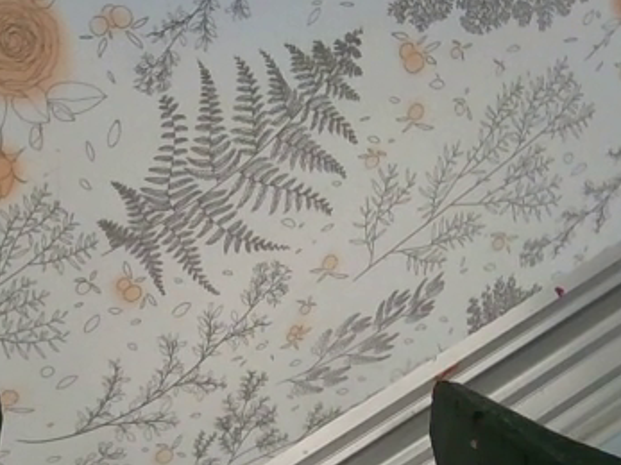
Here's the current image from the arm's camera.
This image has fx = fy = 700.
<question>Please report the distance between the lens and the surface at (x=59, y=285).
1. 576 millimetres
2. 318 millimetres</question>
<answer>2</answer>
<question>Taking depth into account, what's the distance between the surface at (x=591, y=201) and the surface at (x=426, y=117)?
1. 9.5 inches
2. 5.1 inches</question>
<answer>2</answer>
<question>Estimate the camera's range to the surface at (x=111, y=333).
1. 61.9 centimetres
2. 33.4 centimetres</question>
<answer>2</answer>
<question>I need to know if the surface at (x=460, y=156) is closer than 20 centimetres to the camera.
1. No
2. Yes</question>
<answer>1</answer>
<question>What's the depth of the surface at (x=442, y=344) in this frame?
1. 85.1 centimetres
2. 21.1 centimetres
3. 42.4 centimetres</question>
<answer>3</answer>
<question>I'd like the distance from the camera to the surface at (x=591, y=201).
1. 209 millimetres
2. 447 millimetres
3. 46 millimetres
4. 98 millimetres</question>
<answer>2</answer>
